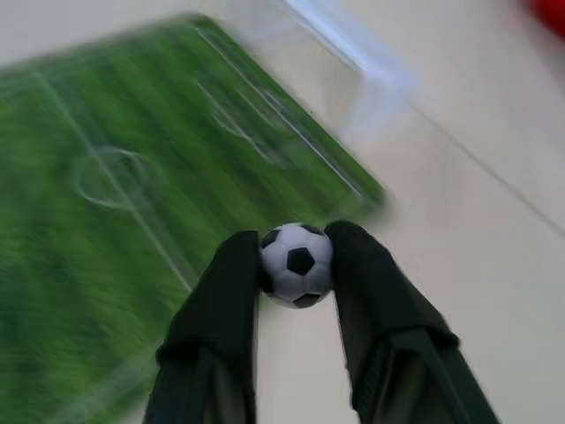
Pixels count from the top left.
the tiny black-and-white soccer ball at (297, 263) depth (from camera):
8.3 centimetres.
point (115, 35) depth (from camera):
23.7 centimetres.
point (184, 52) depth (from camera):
23.5 centimetres.
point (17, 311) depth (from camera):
14.3 centimetres.
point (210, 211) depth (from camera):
17.6 centimetres.
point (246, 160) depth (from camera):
19.5 centimetres.
